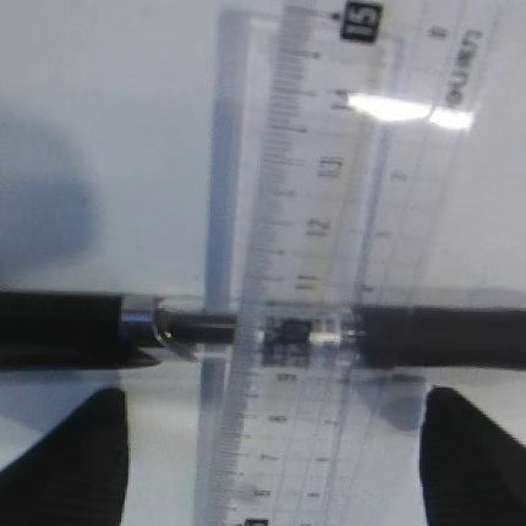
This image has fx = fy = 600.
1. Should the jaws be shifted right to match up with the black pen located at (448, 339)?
yep
